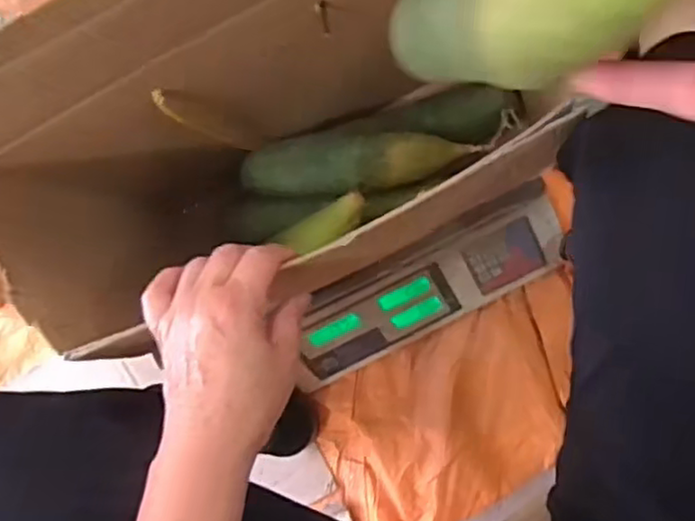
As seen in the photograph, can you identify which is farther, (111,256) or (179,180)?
(179,180)

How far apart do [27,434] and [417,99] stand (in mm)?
405

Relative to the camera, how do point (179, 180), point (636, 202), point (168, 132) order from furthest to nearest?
point (179, 180) > point (168, 132) > point (636, 202)

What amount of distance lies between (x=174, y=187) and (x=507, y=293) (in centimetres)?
36.2

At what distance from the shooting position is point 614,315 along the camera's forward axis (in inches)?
14.75

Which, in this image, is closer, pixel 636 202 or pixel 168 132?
pixel 636 202

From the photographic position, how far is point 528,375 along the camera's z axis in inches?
27.77

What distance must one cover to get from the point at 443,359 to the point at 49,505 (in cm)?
41.9

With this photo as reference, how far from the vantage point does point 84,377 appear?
91.1cm

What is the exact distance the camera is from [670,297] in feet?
1.172

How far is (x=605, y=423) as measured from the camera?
0.378 meters

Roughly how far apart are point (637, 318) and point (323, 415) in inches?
18.59

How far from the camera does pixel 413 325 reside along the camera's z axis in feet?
2.421

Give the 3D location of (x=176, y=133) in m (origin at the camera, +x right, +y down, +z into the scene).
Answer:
(-0.121, -0.093, 0.531)

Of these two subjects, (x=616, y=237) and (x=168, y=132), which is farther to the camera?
(x=168, y=132)

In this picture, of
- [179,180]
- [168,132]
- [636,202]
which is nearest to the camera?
[636,202]

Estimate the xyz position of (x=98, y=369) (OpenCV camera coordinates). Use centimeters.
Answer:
(-30.6, 14.1, 91.8)

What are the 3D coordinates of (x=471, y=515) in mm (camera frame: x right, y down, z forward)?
(139, 278, 713)

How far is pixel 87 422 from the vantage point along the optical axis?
1.569 feet

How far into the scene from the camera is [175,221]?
71.5 centimetres

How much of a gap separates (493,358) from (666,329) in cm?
36.4

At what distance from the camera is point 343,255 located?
62.6 centimetres

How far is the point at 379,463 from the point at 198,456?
0.428m
